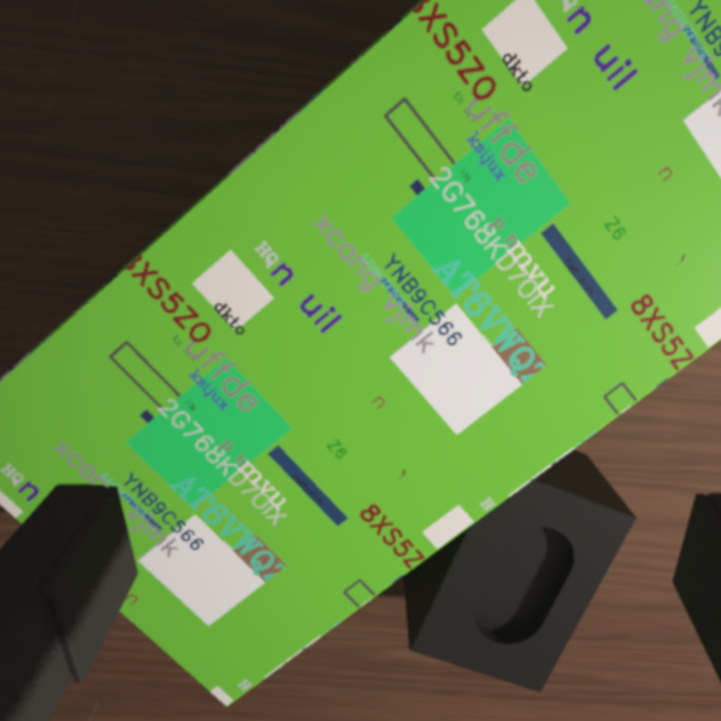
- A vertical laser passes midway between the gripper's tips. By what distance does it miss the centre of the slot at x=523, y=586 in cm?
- 12.7cm.
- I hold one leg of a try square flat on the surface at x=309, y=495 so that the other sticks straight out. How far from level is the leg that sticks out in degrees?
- 90°.
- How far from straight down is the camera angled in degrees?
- 16°.
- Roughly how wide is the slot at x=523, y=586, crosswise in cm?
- 3.1cm.
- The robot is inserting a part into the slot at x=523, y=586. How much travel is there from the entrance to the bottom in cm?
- 0.7cm.
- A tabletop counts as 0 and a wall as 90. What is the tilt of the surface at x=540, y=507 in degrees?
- 0°.
